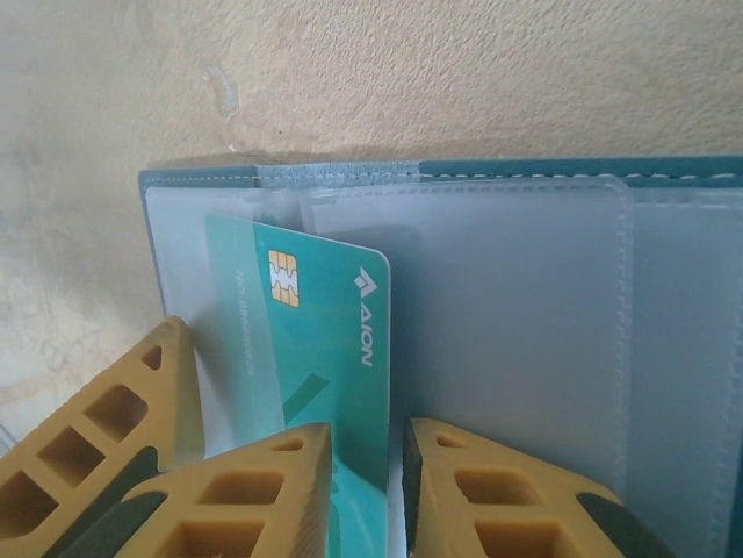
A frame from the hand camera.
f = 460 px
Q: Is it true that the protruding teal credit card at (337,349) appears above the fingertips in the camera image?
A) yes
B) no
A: A
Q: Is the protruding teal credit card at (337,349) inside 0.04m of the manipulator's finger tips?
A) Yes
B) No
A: A
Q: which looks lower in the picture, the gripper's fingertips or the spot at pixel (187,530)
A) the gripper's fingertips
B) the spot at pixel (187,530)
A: B
